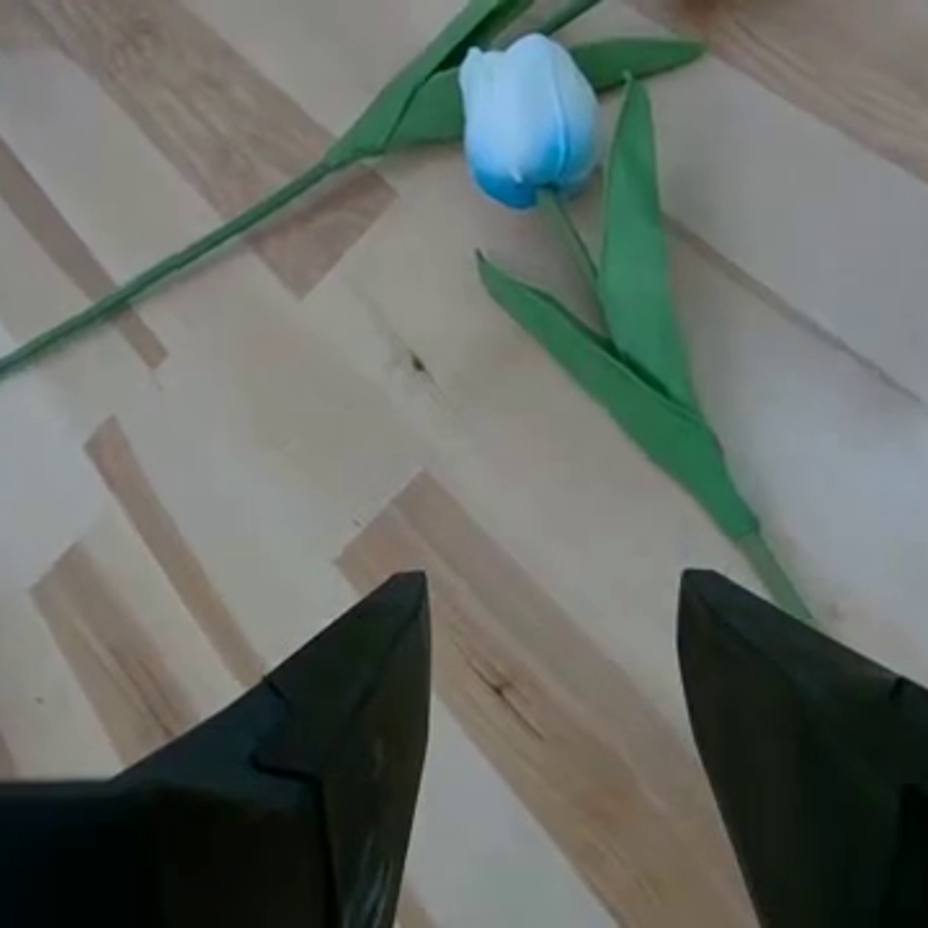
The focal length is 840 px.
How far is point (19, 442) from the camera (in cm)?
29.7
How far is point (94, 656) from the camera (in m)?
0.26
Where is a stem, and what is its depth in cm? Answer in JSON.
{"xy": [189, 256], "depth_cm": 28.7}
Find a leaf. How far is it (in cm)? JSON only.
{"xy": [635, 292], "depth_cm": 20.5}
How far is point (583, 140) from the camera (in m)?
0.22
